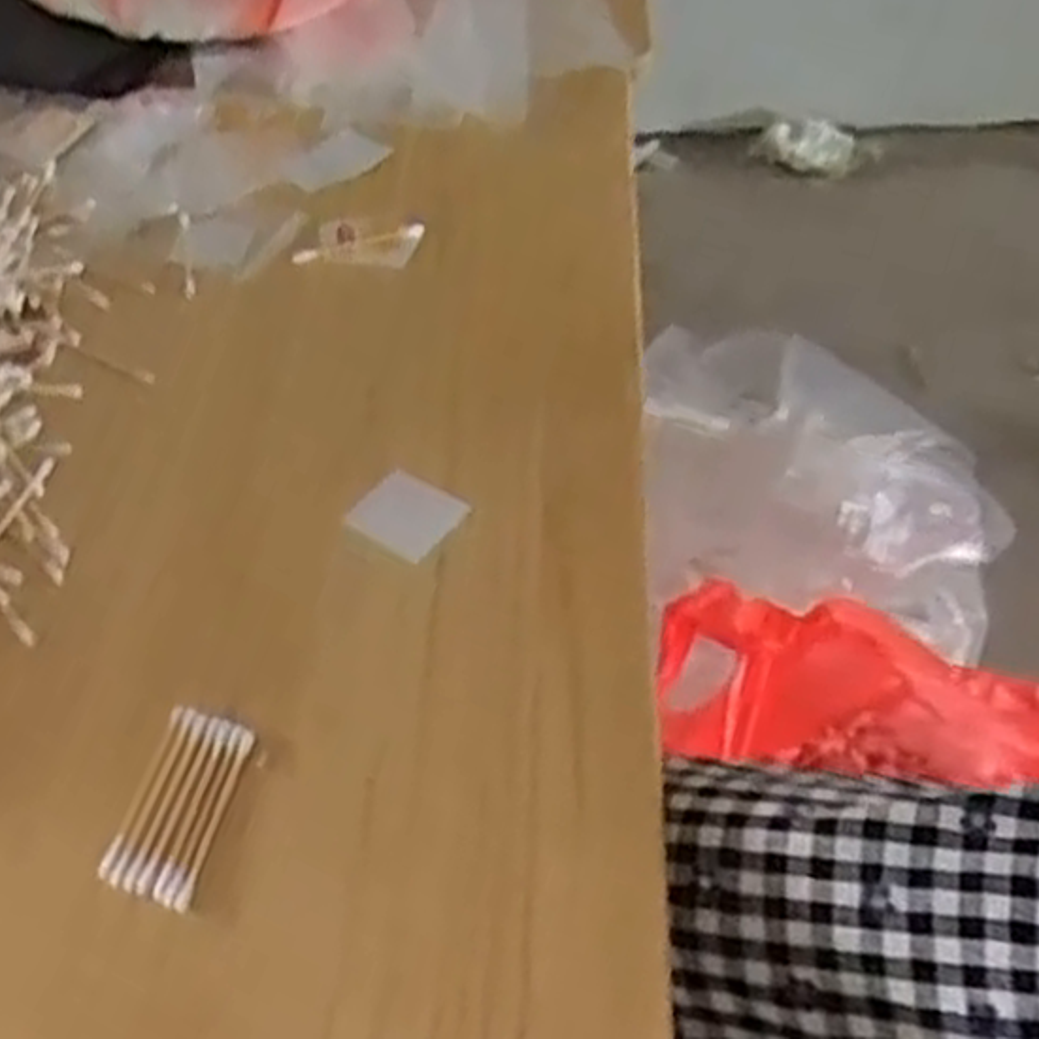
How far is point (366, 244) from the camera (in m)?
0.803
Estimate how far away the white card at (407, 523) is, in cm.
61.8
